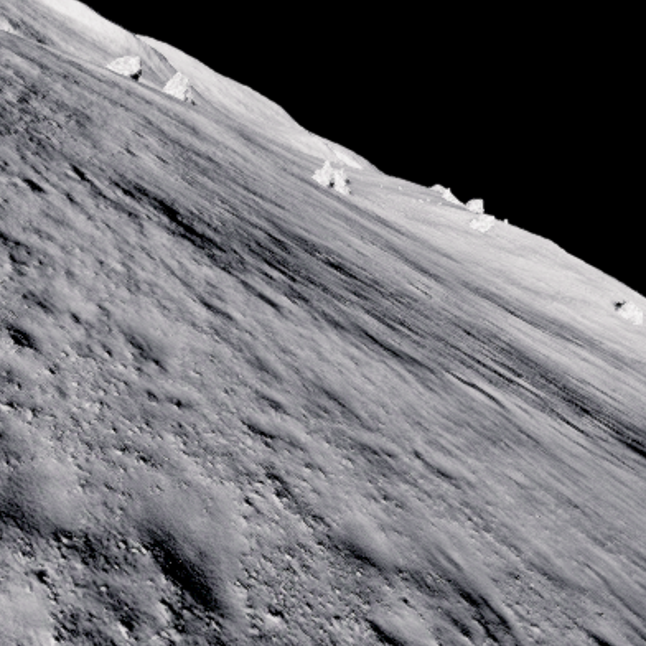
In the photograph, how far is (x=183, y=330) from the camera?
9831mm

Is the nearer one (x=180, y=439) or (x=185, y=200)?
(x=180, y=439)

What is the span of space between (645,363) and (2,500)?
6361 cm

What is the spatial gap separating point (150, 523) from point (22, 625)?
1567mm

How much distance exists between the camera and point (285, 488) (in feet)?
24.0

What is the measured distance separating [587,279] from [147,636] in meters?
87.4

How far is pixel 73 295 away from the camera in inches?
341

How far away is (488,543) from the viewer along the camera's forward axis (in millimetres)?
9066

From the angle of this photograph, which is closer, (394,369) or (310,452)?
(310,452)

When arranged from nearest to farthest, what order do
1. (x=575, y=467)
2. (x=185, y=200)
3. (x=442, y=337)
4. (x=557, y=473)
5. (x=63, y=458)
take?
(x=63, y=458) < (x=557, y=473) < (x=575, y=467) < (x=185, y=200) < (x=442, y=337)

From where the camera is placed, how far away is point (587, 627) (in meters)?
8.48

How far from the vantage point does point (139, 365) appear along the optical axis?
7944mm

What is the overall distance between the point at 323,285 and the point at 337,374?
26.0ft

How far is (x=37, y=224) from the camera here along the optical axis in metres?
10.4

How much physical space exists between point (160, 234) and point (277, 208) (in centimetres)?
1916

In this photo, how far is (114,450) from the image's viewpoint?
6.10m

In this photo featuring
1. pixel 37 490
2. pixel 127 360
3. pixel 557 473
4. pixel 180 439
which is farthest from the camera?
pixel 557 473

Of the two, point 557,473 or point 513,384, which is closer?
point 557,473

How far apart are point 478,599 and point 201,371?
5.04m

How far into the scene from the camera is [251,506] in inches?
260

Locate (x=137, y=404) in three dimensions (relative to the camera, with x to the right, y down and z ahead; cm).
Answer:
(-249, 105, 708)

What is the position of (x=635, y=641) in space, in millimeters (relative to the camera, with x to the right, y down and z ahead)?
(4569, 4618, 8870)

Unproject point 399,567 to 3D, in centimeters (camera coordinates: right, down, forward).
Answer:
(93, 302, 721)
